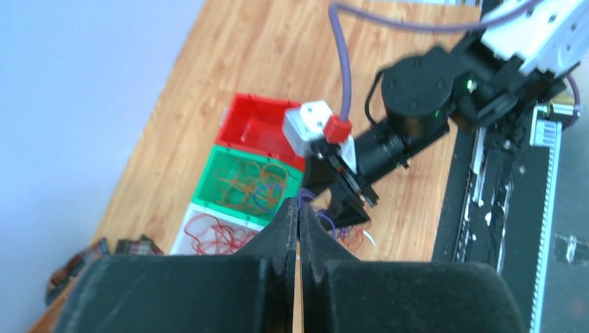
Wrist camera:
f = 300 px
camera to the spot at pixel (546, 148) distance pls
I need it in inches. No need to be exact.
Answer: Roughly 21 inches.
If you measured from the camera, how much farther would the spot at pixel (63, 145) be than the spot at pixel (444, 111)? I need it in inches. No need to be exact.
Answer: Roughly 13 inches.
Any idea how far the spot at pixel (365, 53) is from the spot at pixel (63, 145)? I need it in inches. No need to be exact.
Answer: Roughly 26 inches.
